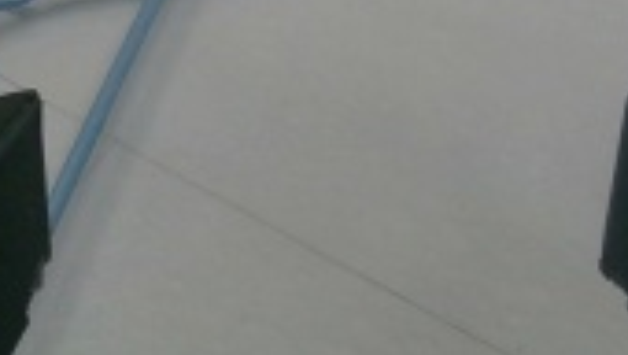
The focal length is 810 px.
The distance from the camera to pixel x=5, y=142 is 8 cm.
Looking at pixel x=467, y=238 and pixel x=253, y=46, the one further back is pixel x=253, y=46.
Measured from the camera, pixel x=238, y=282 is 18 cm away.
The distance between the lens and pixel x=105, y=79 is 21 cm.
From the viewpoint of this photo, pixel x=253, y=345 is 17 cm away.
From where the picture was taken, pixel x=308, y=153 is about 20 cm away.
